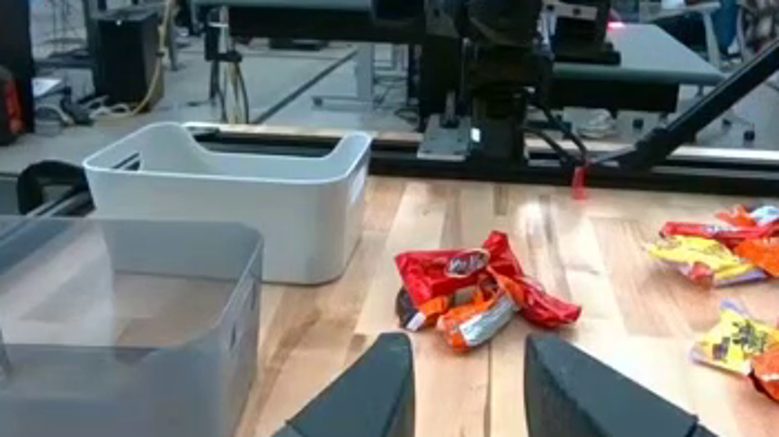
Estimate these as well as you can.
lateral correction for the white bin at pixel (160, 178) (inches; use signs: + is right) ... -7.0
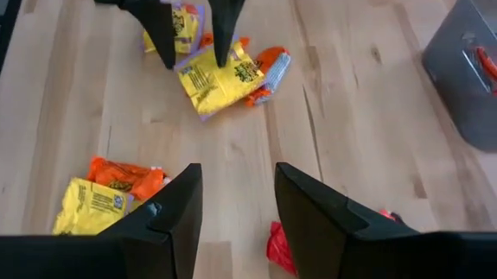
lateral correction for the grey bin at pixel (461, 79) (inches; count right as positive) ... 8.0
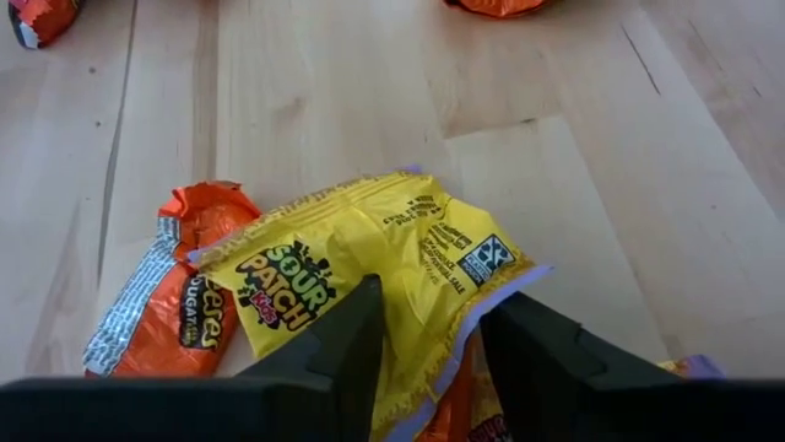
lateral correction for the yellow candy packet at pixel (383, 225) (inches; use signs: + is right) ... -0.5
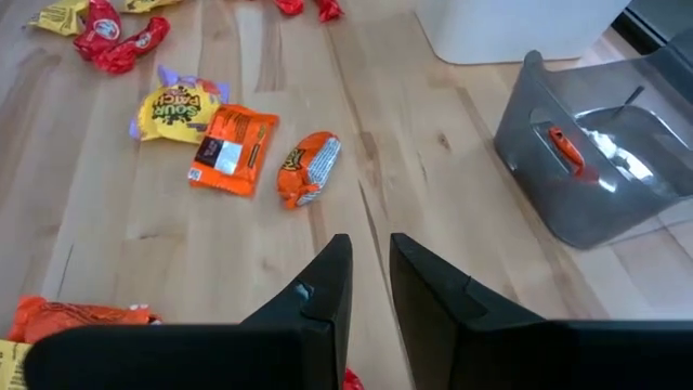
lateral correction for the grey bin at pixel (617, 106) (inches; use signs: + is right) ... 9.8
